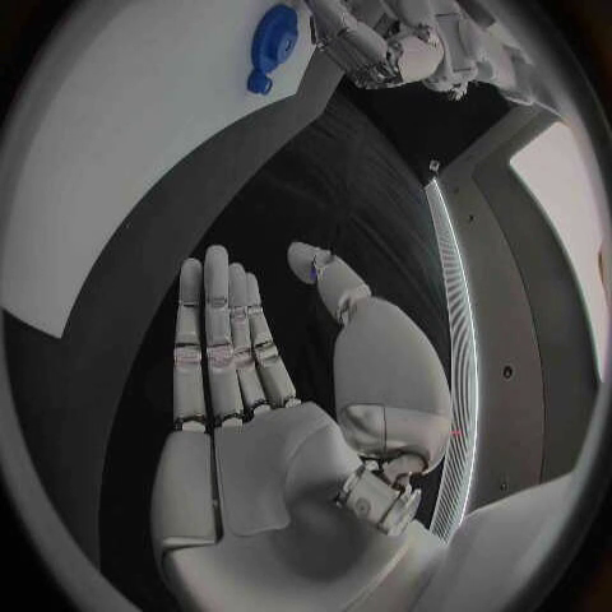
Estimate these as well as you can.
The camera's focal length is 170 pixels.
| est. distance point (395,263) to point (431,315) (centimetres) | 47.8 |
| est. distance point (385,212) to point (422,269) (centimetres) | 47.9 |
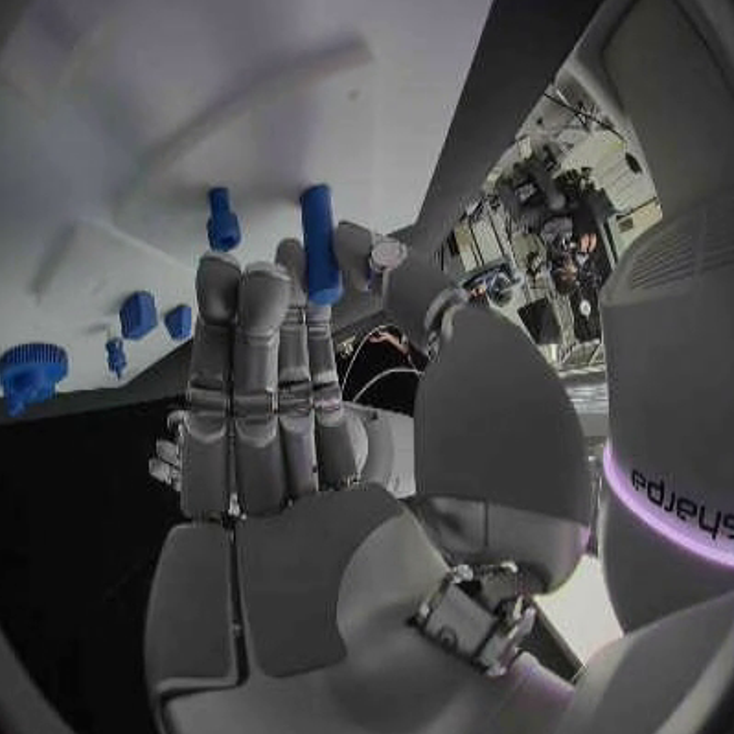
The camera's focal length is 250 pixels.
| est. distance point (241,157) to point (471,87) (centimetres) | 11.2 |
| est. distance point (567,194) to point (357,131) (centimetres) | 234.6 |
